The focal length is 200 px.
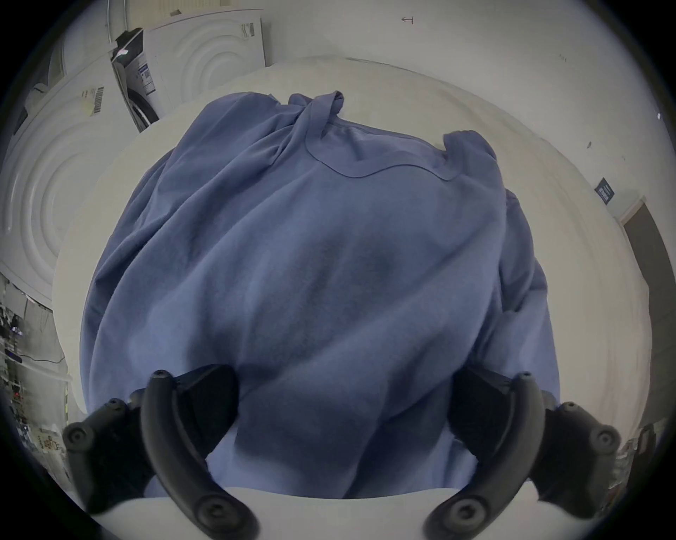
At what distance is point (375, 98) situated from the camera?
218 mm

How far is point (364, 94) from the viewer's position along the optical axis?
0.731 ft

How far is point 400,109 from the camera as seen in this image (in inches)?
7.99

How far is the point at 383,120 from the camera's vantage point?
0.596ft

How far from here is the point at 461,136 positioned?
0.437ft
